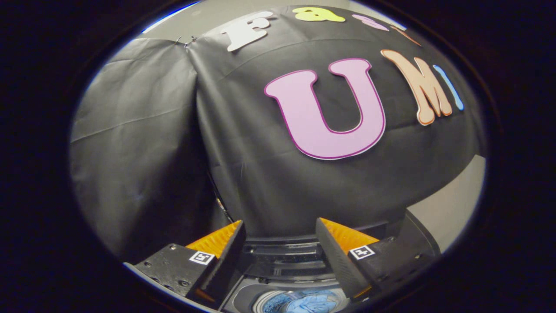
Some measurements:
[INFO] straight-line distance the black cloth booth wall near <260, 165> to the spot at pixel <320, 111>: 21.9 cm
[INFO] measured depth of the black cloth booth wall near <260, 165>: 37.6 cm
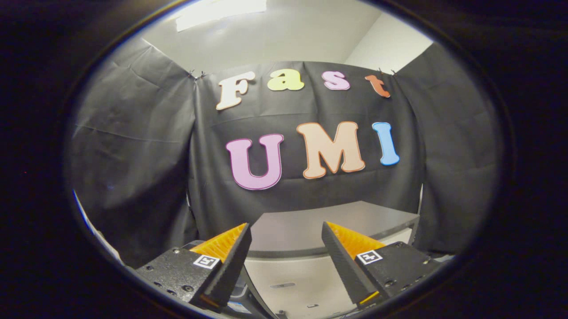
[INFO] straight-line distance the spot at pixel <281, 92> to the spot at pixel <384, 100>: 58.4 cm
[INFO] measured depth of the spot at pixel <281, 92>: 57.9 cm
